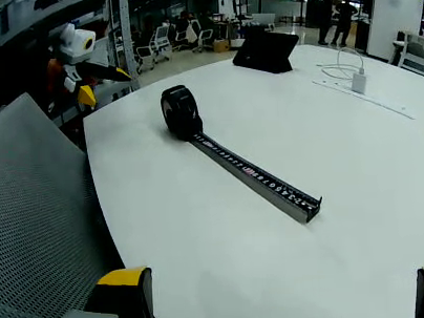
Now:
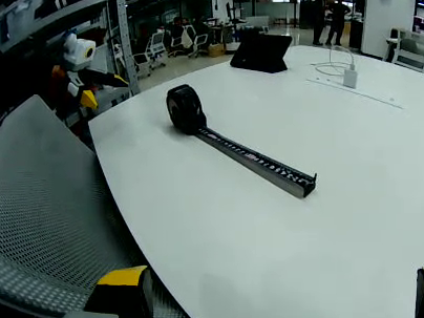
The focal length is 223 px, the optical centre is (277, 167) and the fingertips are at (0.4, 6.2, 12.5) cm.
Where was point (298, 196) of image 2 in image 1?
[301, 221]
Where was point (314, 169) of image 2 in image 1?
[318, 190]
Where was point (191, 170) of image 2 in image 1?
[183, 183]
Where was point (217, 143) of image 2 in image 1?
[213, 152]
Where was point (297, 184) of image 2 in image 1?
[300, 207]
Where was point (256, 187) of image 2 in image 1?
[254, 207]
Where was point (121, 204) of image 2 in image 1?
[107, 215]
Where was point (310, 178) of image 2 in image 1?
[314, 201]
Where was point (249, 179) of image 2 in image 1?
[246, 197]
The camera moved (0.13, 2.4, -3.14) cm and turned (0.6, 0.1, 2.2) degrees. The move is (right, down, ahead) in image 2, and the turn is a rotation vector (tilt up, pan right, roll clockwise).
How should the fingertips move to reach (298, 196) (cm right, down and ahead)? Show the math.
In image 1: (301, 221)
Lens distortion: small
With the camera's turn undone = (301, 221) rotated by (-0.6, -0.1, -2.2) degrees = (303, 223)
Parallax in y = 223 - 196 = 27 px
Pixels from centre = 223 - 167 = 56 px
Depth = (focal length * move down - pixels from centre * move ahead) / parallax = (223 * 2.4 - 56 * (-3.14)) / 27 = (535.2 - (-175.84)) / 27 = 711.04 / 27 = 26.3 cm
Right of the camera = (x - centre x) * depth / focal length = (298 - 277) * 26.3 / 223 = 2.5 cm
Down from the camera = (y - centre y) * depth / focal length = (196 - 167) * 26.3 / 223 = 3.4 cm
From the fingertips = (right, down, depth) - fingertips = (2.5, 3.4, 26.3) - (0.4, 6.2, 12.5) = (2.1, -2.8, 13.8) cm
Between the fingers? no
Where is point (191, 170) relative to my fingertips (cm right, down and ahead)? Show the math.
In image 1: (183, 183)
Lens distortion: small
With the camera's turn undone = (183, 183) rotated by (-0.6, -0.1, -2.2) degrees = (183, 189)
Parallax in y = 189 - 170 = 19 px
Pixels from centre = 189 - 167 = 22 px
Depth = (focal length * move down - pixels from centre * move ahead) / parallax = (223 * 2.4 - 22 * (-3.14)) / 19 = (535.2 - (-69.08)) / 19 = 604.28 / 19 = 31.8 cm
Right of the camera ~ -13.0 cm
Down from the camera ~ 0.4 cm
From the fingertips = (right, down, depth) - fingertips = (-13.0, 0.4, 31.8) - (0.4, 6.2, 12.5) = (-13.4, -5.8, 19.3) cm
Between the fingers? no
